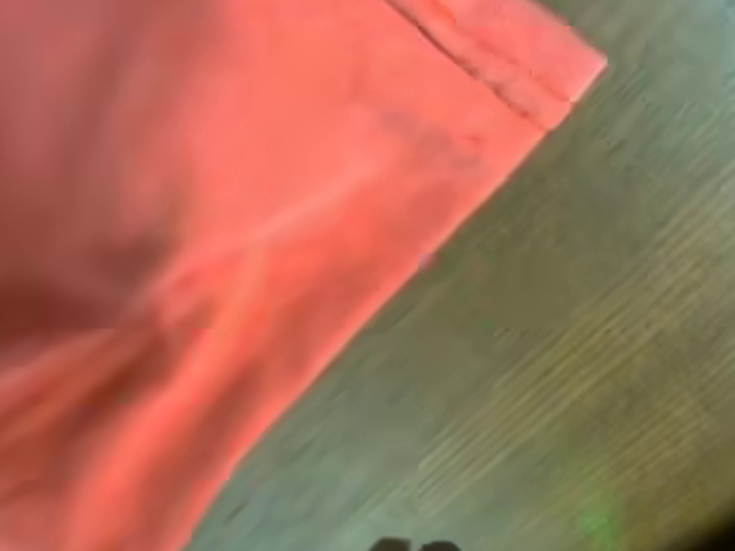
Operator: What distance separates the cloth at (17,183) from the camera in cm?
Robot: ~13.9 cm
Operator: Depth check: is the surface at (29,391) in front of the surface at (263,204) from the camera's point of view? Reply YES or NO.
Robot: NO
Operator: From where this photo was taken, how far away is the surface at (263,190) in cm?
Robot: ~13.7 cm
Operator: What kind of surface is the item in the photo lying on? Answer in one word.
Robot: Wood
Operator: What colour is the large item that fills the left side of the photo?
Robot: It is a coral red colour.
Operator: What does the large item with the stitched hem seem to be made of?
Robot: It seems to be made of fabric.
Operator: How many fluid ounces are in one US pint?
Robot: 16 fluid ounces
